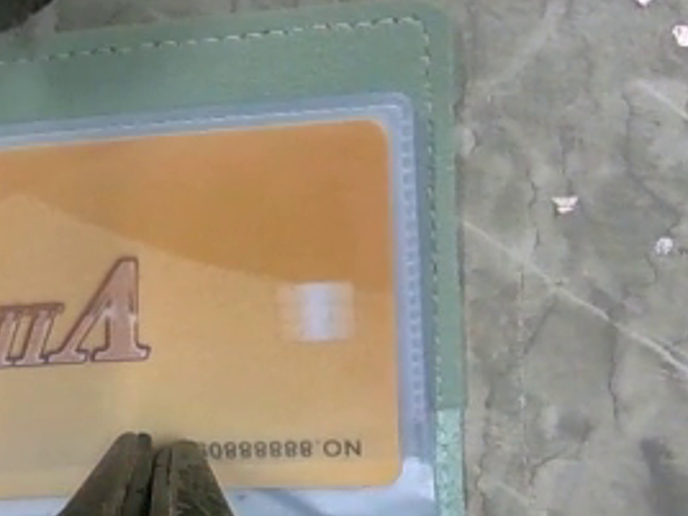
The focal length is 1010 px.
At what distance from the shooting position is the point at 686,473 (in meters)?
0.155

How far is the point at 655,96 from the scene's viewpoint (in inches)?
5.90

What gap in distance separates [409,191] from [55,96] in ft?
0.176

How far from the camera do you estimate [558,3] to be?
0.487 ft

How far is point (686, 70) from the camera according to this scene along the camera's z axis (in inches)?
5.90

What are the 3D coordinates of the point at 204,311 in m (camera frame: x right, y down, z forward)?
(-0.021, 0.008, 0.149)

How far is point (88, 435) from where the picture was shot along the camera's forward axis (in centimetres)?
15.0

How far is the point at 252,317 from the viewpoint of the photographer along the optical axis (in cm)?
14.9

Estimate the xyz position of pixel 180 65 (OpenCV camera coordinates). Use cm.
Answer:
(-2.4, -2.8, 14.7)

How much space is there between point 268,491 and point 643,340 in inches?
2.32

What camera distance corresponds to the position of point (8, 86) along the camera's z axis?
14.6 cm

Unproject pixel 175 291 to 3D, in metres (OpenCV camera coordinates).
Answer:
(-0.025, 0.005, 0.148)

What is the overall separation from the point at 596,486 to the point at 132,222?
0.079m

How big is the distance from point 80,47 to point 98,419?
0.182 feet

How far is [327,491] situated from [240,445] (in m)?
0.015

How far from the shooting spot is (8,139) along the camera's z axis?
5.78 inches

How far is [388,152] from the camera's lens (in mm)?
149

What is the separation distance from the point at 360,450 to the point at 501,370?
2.4cm
